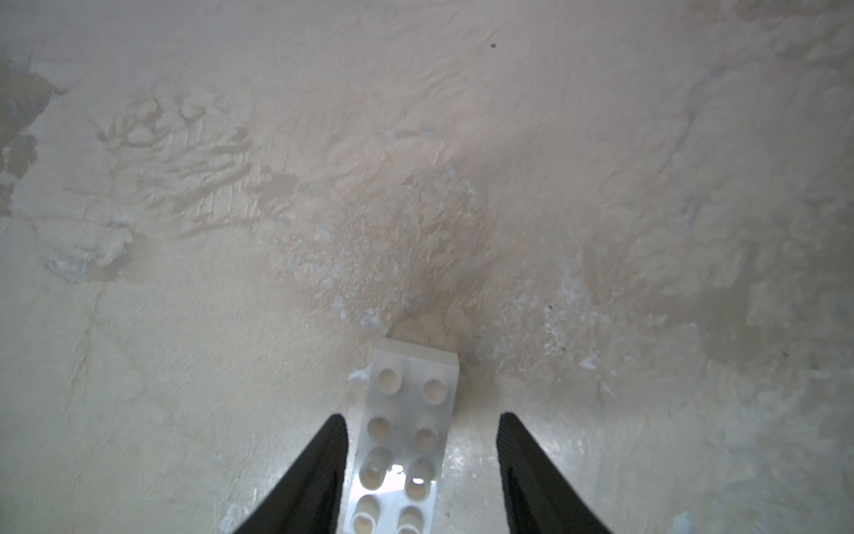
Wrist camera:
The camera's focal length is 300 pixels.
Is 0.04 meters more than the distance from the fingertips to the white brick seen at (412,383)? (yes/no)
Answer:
yes
